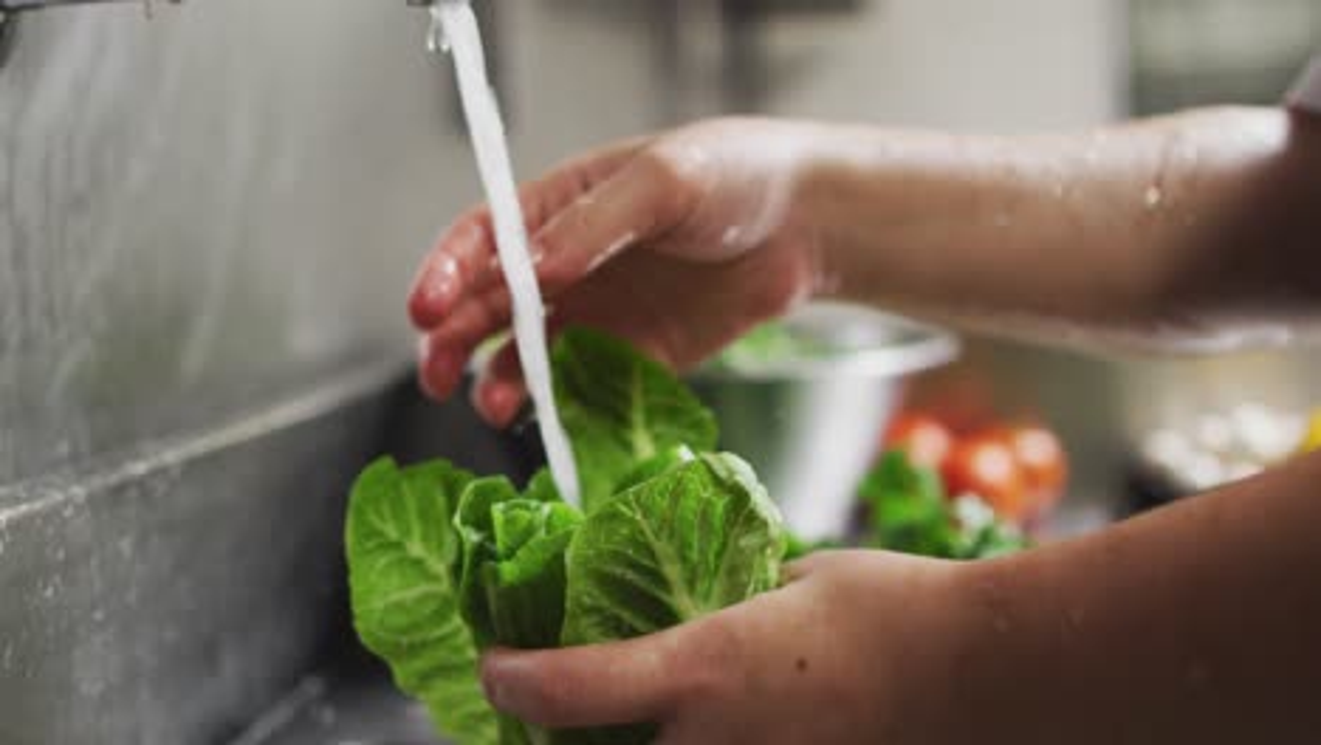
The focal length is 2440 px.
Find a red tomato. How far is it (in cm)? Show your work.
Location: (989, 475)
Edges: (955, 447), (1028, 509)
Span in the image = sqrt((1028 - 955)^2 + (509 - 447)^2) = 96 px
True span ≈ 6.0 cm
Distance = focal length * true span / span in the image = 2440 * 6.0 / 96 = 152.5 cm
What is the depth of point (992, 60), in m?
1.899
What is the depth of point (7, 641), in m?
0.720
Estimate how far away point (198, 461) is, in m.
0.841
